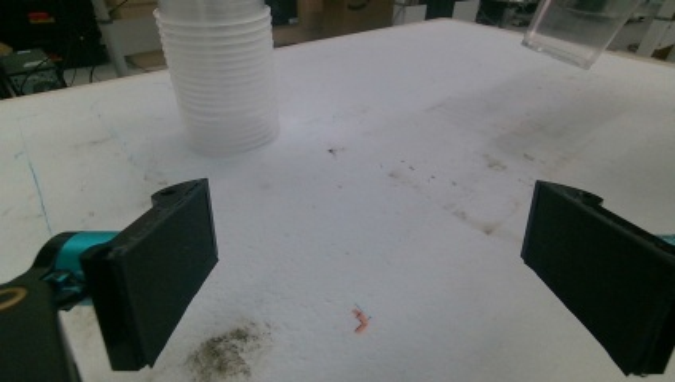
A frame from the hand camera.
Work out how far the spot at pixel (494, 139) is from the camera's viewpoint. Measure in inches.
10.9
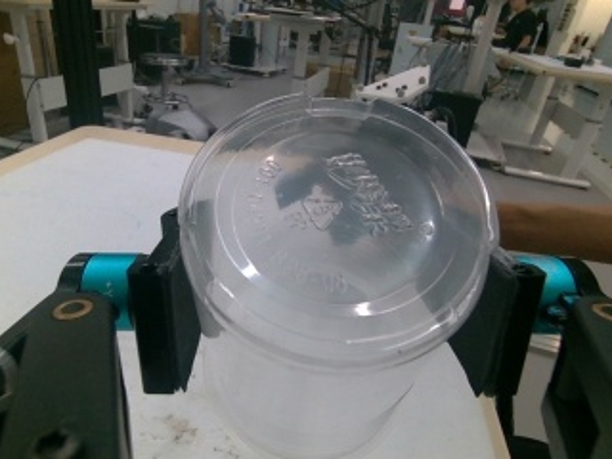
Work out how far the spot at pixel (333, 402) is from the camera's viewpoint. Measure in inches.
3.6
